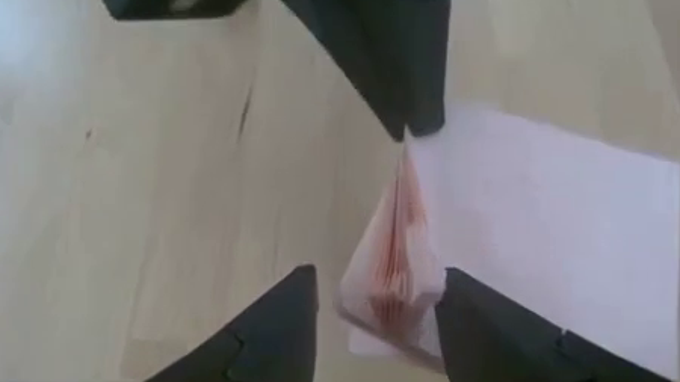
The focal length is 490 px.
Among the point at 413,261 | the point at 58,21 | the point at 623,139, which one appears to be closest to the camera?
the point at 413,261

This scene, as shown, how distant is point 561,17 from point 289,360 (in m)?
0.298

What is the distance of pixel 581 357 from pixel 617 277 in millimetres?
67

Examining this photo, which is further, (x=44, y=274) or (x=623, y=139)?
(x=623, y=139)

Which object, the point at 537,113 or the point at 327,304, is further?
the point at 537,113

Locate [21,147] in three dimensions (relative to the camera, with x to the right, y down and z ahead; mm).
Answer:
(-179, -25, 272)

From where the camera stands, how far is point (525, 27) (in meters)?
0.297

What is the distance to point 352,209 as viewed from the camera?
24.7cm

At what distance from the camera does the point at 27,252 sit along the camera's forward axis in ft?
0.795

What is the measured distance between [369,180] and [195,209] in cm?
9.1

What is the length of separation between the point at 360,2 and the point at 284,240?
13.7cm

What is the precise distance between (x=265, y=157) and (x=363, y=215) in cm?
6.2

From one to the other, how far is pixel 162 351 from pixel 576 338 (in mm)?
194

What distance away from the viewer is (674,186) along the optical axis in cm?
13.2

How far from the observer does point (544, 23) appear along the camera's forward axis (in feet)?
0.977

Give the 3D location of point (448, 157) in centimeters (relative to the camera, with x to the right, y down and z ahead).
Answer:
(3.0, -0.9, 13.6)

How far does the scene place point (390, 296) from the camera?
10.8cm

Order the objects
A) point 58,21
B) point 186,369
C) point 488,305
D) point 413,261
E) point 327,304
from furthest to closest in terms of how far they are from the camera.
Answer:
1. point 58,21
2. point 327,304
3. point 413,261
4. point 488,305
5. point 186,369

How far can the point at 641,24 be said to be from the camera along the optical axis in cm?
29.5

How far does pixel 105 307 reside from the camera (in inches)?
8.98

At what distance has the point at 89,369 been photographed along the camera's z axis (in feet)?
0.706

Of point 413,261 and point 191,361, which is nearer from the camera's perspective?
point 191,361

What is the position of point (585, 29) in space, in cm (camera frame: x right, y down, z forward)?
(14.5, -9.5, 29.5)
